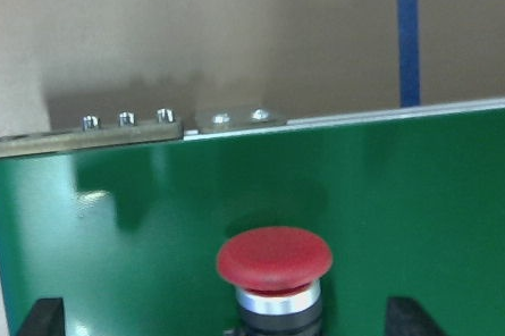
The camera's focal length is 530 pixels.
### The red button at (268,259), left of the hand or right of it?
right

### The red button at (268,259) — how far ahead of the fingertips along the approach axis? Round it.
~4 cm

